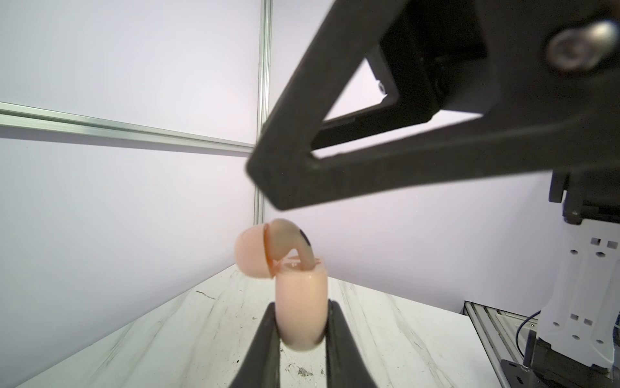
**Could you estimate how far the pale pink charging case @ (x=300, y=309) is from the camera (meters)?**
0.077 m

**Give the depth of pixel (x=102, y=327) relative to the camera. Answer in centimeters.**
44.9 cm

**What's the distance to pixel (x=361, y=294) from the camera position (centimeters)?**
64.2 cm

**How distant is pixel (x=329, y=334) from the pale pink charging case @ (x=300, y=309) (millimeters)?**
13 mm

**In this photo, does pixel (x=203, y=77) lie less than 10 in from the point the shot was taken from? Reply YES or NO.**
NO

